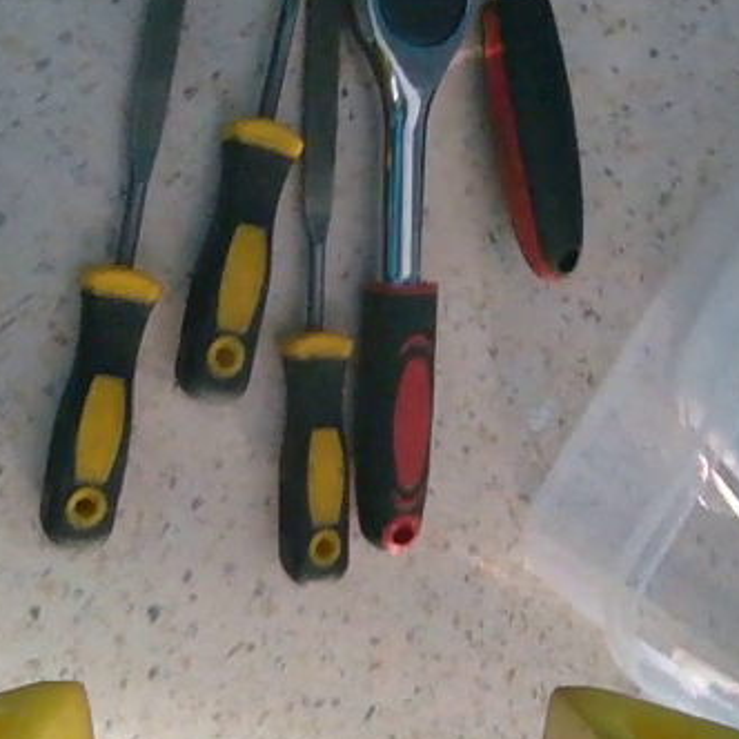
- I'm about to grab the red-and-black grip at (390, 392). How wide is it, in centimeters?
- about 1.8cm
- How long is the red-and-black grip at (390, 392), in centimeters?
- about 6.4cm
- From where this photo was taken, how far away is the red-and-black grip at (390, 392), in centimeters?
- about 20.2cm
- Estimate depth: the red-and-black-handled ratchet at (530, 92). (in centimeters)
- about 19.8cm
